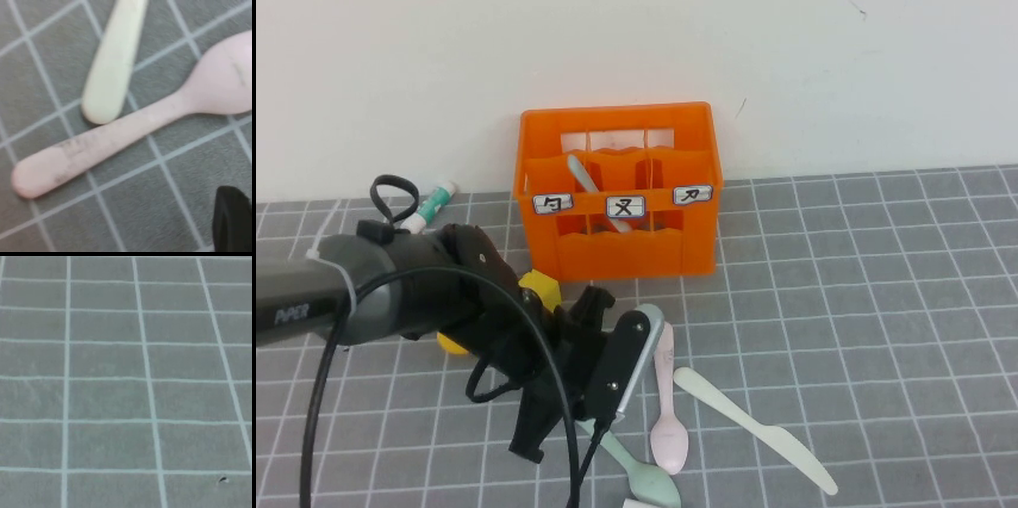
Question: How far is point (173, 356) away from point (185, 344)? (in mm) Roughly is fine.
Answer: ~16 mm

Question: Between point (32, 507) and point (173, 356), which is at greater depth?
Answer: point (173, 356)

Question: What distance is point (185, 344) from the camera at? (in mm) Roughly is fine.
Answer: ~462 mm

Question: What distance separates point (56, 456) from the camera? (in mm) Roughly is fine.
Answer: ~372 mm

